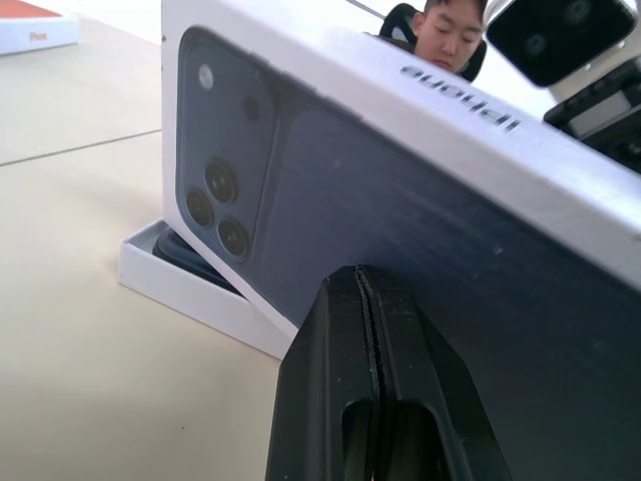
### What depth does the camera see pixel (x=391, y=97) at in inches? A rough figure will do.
Looking through the camera, pixel (x=391, y=97) is about 3 inches away.

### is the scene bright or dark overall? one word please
bright

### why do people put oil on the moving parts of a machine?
oil cuts down friction so the parts move smoothly and wear out more slowly.

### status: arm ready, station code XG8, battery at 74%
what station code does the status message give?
the station code is XG8.

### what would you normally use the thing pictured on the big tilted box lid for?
it's a phone, so it's normally used for calls, messages, apps and taking photos.

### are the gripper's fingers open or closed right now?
the gripper looks closed, with its two black fingers pressed together.

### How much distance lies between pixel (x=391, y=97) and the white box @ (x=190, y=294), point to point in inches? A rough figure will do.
In the real scene, pixel (x=391, y=97) and the white box @ (x=190, y=294) are separated by 5 inches, point to point.

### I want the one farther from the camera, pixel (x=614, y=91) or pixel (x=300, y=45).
Of pixel (x=614, y=91) and pixel (x=300, y=45), the one with the larger depth is pixel (x=614, y=91).

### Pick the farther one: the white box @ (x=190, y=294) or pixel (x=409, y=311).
Seen from the camera, of the white box @ (x=190, y=294) and pixel (x=409, y=311) the further one is the white box @ (x=190, y=294).

